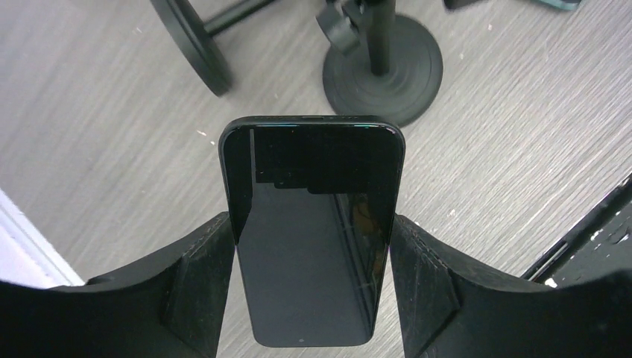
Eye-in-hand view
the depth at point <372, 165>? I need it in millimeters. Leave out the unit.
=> 122
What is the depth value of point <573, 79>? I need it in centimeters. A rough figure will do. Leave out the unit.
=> 28
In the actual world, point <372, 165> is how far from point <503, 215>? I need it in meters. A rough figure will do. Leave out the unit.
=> 0.23
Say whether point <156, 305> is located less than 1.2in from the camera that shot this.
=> No.
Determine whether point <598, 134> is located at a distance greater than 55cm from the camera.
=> No.
